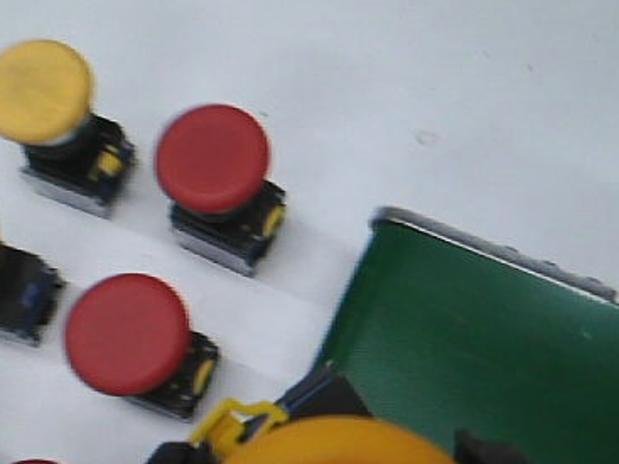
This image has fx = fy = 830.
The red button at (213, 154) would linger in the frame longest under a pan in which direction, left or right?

Left.

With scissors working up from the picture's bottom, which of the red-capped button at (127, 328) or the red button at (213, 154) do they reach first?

The red-capped button.

